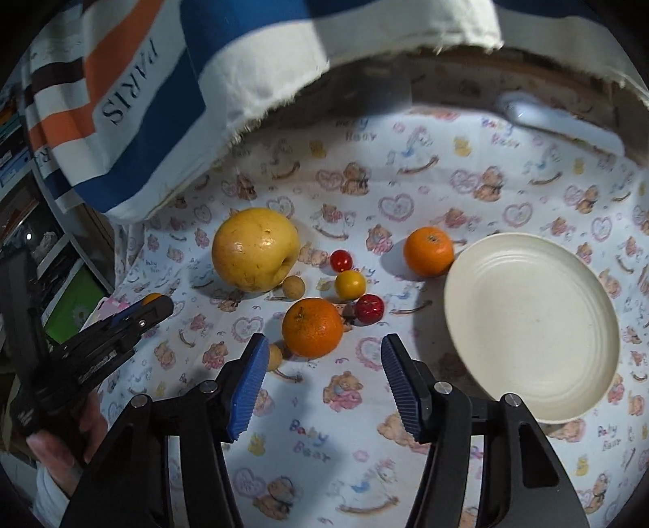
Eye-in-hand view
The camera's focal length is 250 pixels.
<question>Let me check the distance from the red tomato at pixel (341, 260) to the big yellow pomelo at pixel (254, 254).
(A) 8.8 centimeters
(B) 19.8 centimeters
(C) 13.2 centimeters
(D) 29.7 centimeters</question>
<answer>(A) 8.8 centimeters</answer>
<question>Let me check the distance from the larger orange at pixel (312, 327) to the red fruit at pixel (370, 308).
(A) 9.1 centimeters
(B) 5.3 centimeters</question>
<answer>(B) 5.3 centimeters</answer>
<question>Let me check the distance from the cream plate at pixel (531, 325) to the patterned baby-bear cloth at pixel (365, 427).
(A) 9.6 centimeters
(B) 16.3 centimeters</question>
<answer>(B) 16.3 centimeters</answer>
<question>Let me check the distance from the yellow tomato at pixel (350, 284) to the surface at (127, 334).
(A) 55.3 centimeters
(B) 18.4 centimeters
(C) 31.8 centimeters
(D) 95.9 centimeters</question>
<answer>(B) 18.4 centimeters</answer>
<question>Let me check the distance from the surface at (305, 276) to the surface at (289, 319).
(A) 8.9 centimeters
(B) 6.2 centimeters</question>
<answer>(A) 8.9 centimeters</answer>
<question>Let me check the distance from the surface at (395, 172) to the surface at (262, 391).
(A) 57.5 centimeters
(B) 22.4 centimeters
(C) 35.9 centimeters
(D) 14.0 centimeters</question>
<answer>(B) 22.4 centimeters</answer>
